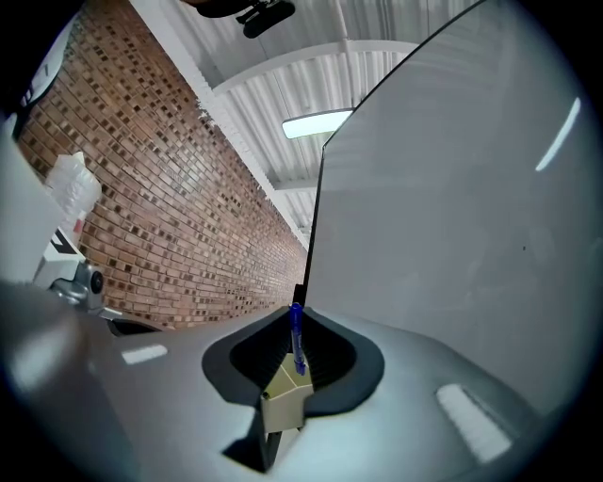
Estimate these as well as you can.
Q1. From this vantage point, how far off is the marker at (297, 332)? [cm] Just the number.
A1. 9.8

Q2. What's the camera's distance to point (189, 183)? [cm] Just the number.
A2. 96.6

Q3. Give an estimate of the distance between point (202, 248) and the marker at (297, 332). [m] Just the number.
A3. 1.370

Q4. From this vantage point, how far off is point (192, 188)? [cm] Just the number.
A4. 100.0

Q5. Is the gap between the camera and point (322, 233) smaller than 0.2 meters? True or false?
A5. False.

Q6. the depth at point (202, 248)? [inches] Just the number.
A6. 44.6

